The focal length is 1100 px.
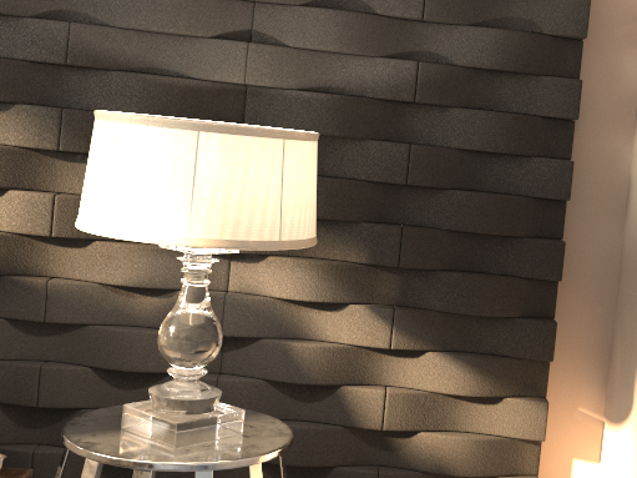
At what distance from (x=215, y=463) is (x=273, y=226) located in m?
0.46

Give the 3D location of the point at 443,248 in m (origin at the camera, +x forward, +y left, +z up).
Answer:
(2.66, -0.30, -0.03)

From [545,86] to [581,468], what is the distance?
0.98 m

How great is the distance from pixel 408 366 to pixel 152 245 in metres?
0.67

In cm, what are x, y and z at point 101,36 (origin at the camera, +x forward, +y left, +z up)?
(266, 49, 47)

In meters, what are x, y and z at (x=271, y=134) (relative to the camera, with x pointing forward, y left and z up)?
(2.10, 0.09, 0.20)

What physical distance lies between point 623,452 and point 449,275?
1.93 feet

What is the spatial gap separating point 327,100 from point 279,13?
0.24 m

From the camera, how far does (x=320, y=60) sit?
2655 millimetres

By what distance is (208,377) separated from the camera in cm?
272

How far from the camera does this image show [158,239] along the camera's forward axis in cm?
207

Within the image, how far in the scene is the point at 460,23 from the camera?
2.61 m

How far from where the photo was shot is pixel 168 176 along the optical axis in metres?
2.07

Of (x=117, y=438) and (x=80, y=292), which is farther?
(x=80, y=292)

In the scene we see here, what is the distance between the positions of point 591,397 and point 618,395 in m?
0.16

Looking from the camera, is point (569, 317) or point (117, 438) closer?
point (117, 438)

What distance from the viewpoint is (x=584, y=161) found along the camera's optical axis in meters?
2.69

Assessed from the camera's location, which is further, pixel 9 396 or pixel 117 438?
pixel 9 396

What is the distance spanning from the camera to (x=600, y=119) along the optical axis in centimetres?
268

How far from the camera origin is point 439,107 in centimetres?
265

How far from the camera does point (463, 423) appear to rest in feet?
8.94
